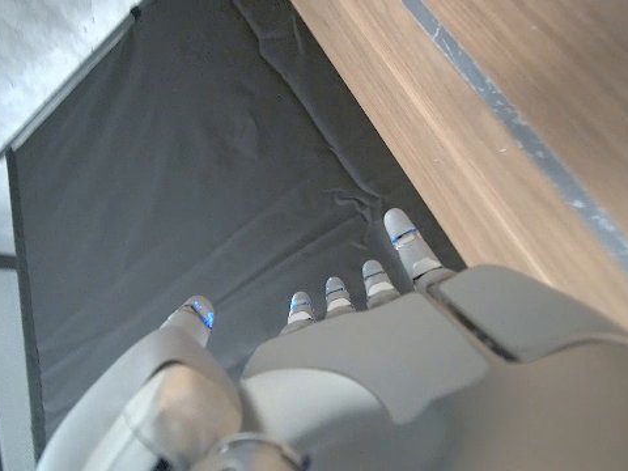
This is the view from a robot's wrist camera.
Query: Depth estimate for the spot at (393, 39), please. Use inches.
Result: 12.4
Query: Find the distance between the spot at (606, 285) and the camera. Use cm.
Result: 22.7
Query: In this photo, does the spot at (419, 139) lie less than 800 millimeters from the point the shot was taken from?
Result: Yep.
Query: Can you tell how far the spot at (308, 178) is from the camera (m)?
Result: 0.518
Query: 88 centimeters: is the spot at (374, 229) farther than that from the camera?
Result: Nope.
